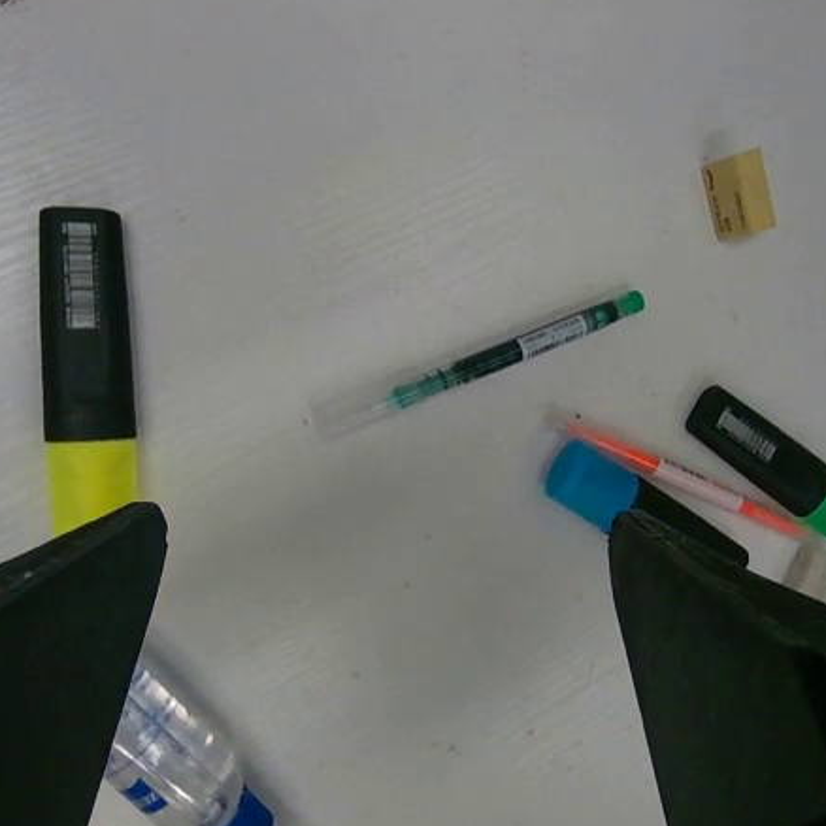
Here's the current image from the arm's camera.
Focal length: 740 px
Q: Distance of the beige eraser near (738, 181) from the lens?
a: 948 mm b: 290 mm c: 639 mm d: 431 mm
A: b
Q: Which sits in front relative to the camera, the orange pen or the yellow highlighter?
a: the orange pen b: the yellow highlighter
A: b
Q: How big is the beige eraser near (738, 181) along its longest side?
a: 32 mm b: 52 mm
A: a
